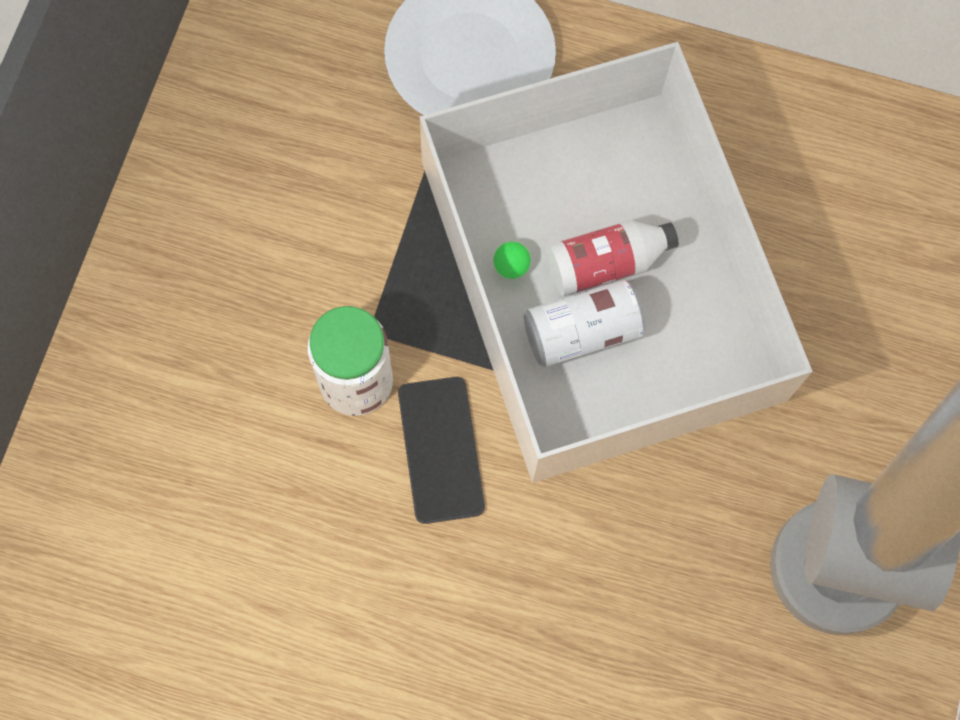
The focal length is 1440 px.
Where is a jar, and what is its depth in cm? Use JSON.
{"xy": [351, 360], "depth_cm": 145.4}
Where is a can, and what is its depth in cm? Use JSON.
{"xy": [584, 323], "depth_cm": 155.9}
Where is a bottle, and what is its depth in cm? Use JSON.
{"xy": [607, 254], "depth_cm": 158.8}
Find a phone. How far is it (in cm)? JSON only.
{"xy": [441, 450], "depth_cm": 157.7}
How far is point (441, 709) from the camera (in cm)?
150.6
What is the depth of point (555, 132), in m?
1.693
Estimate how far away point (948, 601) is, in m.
1.547
